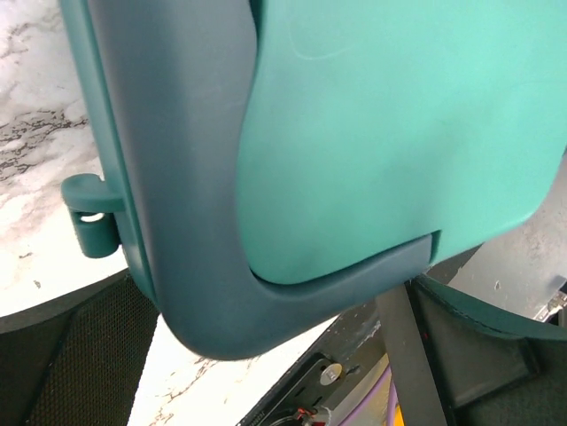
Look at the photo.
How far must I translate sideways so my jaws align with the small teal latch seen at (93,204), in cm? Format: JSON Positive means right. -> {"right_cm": -3.2}
